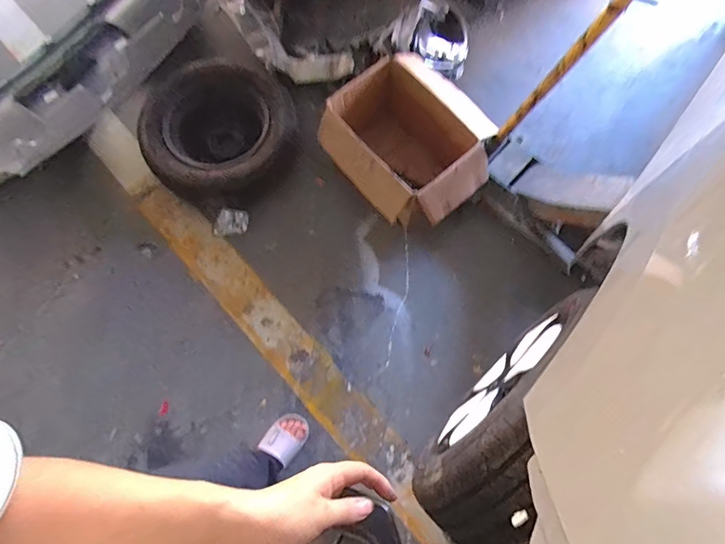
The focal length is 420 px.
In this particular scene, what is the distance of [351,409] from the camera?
1.250 meters

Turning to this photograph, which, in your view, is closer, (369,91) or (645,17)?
(369,91)

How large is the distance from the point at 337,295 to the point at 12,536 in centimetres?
104.5

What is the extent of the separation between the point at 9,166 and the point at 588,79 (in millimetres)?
2005

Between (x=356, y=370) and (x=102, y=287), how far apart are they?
90.2 centimetres

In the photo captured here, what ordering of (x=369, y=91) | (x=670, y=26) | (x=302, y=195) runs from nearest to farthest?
1. (x=369, y=91)
2. (x=302, y=195)
3. (x=670, y=26)

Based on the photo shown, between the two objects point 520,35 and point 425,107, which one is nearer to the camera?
point 425,107

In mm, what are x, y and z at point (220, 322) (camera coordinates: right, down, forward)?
(-461, 163, 1357)

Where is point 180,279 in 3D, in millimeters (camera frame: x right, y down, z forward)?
(-611, 24, 1405)

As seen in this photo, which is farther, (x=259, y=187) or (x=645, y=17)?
(x=645, y=17)

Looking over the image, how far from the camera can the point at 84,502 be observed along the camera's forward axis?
34.7 cm

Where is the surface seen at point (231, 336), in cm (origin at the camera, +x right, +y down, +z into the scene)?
(-42.2, 20.8, 135.1)

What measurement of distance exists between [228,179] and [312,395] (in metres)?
0.726

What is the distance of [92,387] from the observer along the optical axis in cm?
134.9

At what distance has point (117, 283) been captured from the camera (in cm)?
140.7

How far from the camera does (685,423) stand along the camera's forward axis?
1.376 ft

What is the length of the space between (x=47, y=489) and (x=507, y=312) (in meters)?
1.242

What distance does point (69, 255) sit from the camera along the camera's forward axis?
4.607ft

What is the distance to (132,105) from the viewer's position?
1.436 m

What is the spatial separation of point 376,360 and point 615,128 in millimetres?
1196

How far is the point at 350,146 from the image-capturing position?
4.198ft

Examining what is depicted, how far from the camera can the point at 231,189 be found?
1344 mm

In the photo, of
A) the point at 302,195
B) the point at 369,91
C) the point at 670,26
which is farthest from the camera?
the point at 670,26
